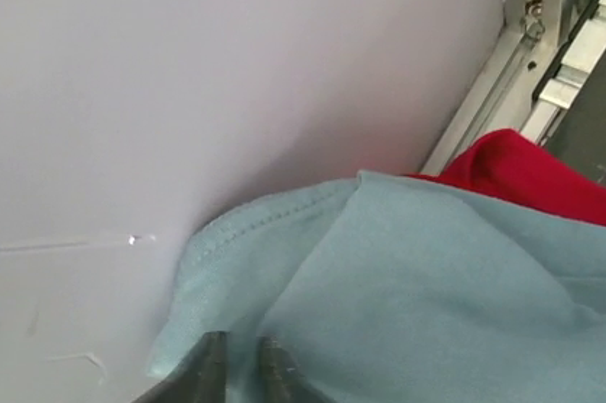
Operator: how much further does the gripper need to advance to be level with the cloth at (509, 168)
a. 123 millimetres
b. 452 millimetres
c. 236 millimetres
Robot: a
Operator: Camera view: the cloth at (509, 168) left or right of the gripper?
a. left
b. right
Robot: b
